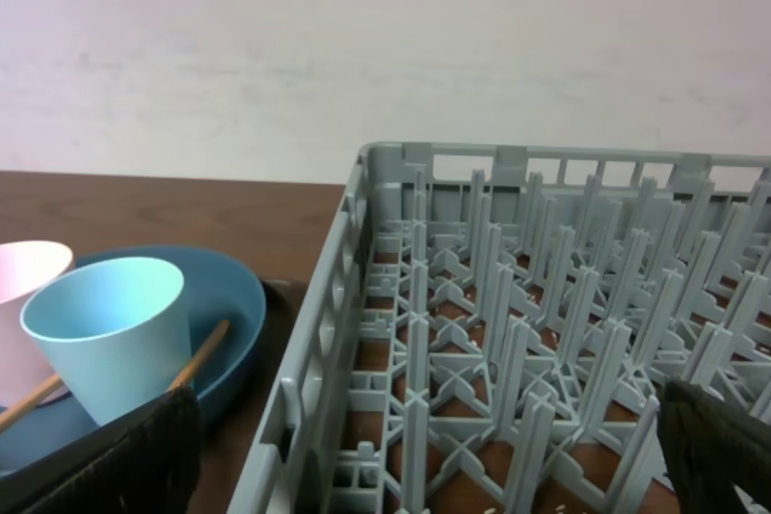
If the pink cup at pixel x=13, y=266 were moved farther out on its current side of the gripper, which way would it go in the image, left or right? left
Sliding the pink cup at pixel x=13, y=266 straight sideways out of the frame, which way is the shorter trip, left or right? left
